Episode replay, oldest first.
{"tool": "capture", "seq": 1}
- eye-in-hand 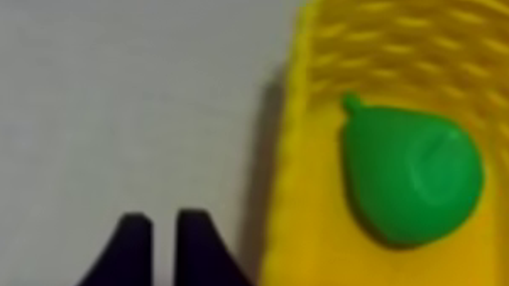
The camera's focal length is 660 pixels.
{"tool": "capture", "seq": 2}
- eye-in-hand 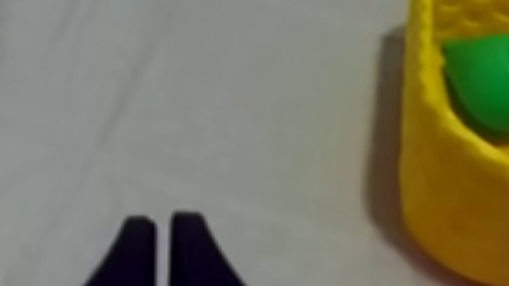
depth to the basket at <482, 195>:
276 millimeters
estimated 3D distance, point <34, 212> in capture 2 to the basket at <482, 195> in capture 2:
212 millimeters
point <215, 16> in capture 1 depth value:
360 millimeters
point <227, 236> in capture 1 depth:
313 millimeters
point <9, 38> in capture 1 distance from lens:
327 millimeters
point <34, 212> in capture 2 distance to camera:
314 millimeters
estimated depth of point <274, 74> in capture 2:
408 millimeters
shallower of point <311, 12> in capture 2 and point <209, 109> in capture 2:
point <209, 109> in capture 2
